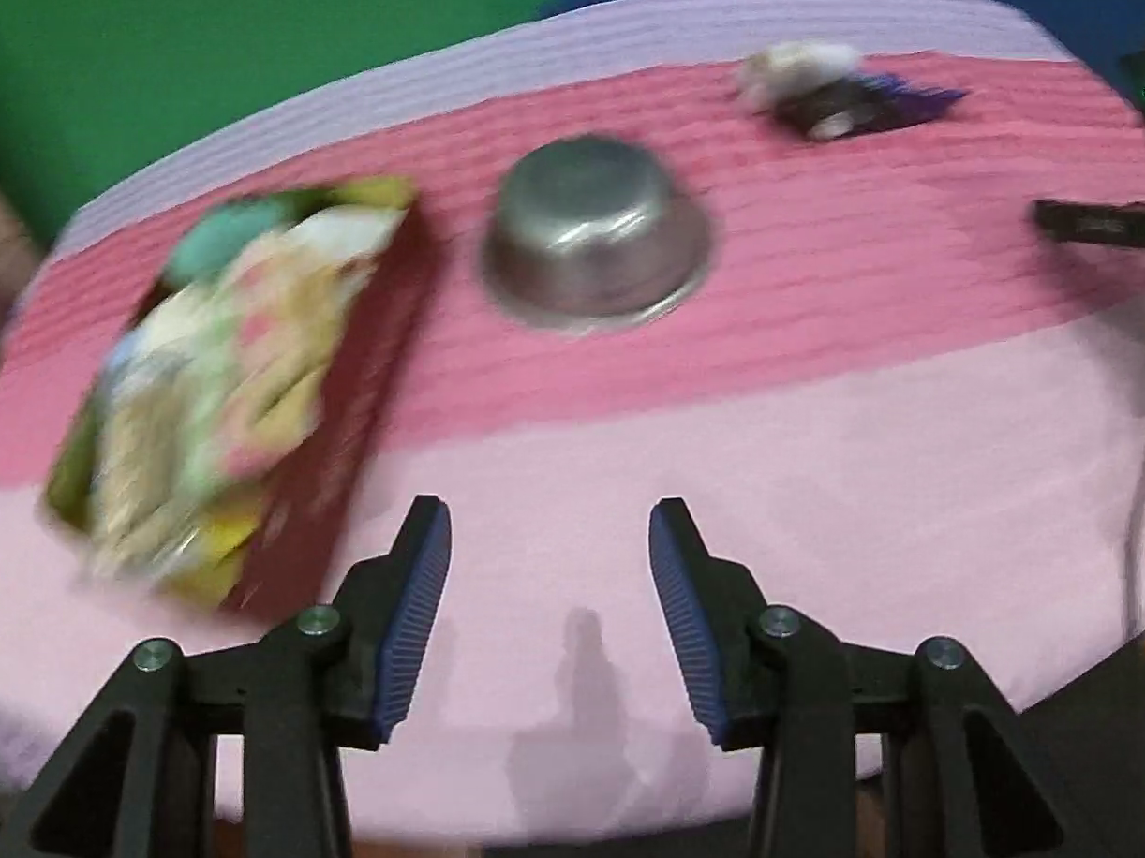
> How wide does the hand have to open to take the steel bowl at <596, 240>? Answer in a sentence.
A grasp on the steel bowl at <596, 240> requires a jaw opening of about 10.6 centimetres.
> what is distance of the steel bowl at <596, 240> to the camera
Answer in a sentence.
The camera sees the steel bowl at <596, 240> at a depth of 24.9 centimetres.
